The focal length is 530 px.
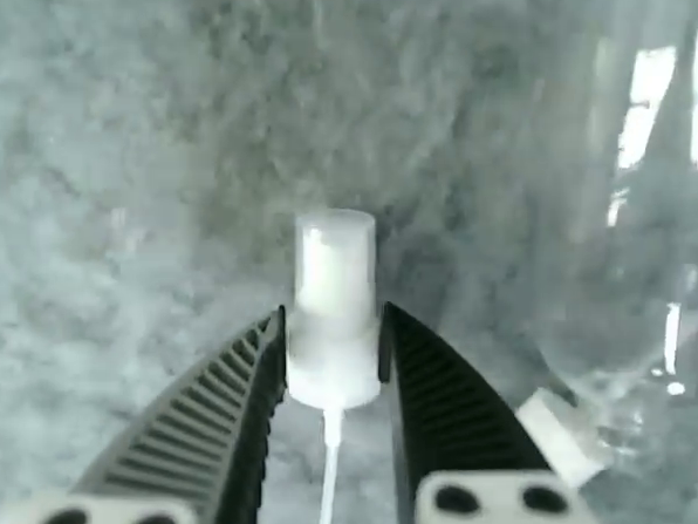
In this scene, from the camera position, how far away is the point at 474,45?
111 mm

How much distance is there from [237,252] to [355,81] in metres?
0.049

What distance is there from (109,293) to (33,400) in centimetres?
4.3

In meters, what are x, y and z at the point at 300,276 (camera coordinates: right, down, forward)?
(-0.011, 0.003, 0.124)

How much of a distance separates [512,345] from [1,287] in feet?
0.433

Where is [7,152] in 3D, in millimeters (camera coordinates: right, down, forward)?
(-80, -25, 123)

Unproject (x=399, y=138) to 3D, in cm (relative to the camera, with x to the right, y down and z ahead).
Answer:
(1.1, -2.7, 11.8)

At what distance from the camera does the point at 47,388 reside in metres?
0.146

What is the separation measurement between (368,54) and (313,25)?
0.013 meters

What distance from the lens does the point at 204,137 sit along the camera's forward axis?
0.393 ft

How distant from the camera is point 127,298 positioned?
135 millimetres

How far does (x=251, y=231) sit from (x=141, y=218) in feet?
0.087

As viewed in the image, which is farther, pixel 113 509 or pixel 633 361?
pixel 633 361

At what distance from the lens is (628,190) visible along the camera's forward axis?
0.120 meters

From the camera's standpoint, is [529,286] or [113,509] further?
[529,286]

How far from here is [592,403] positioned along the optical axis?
141 millimetres

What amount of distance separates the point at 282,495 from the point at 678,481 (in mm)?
114

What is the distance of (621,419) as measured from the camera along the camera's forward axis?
142mm

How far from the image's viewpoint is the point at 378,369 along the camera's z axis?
0.125 metres

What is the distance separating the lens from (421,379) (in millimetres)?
103
